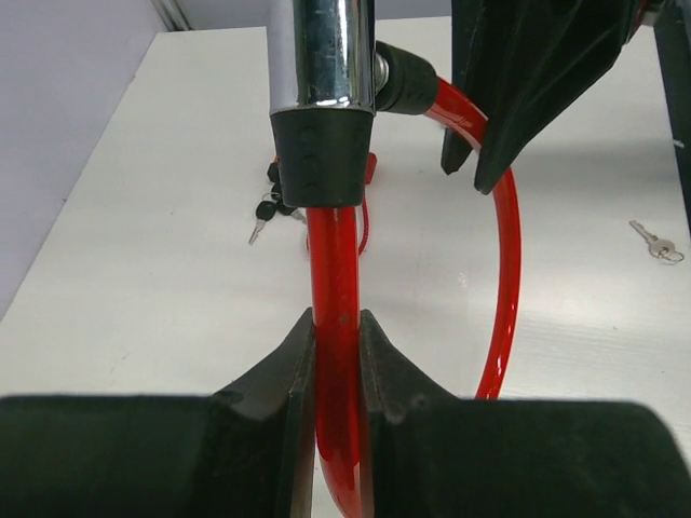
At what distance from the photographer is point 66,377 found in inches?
16.78

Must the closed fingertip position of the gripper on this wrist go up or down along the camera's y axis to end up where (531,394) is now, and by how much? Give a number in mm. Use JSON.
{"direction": "down", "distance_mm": 87}

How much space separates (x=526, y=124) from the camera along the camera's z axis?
0.582 feet

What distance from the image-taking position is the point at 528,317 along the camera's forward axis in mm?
368

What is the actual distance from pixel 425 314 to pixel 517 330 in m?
0.080

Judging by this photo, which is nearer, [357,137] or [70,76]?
[357,137]

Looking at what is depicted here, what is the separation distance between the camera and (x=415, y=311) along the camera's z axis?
1.277ft

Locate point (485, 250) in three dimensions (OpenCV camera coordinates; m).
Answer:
(0.132, -0.014, 0.403)

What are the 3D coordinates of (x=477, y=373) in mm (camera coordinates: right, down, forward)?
(110, 92, 355)

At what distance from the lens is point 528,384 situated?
34.4 centimetres

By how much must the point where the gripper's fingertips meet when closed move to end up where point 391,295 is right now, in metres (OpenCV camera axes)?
(0.045, 0.010, 0.252)

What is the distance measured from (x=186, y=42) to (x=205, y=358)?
0.515 metres

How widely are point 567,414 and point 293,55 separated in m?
0.090

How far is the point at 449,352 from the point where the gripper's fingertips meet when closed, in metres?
0.244

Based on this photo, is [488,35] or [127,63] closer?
[488,35]

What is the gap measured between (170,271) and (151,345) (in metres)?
0.084

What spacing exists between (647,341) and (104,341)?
0.512 metres

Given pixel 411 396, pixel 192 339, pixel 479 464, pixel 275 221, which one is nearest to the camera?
pixel 479 464

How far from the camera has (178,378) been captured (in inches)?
15.88

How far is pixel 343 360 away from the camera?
111mm

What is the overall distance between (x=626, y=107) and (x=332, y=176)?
1.584 ft

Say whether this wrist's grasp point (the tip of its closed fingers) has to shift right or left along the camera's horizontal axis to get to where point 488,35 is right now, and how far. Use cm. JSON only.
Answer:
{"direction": "right", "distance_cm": 5.7}

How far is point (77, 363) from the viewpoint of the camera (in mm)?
431

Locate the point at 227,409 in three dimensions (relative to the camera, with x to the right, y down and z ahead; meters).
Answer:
(-0.012, 0.014, 0.041)

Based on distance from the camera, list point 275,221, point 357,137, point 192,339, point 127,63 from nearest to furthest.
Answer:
1. point 357,137
2. point 192,339
3. point 275,221
4. point 127,63

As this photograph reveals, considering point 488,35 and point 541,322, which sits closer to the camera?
point 488,35

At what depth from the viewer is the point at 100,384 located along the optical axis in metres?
0.415
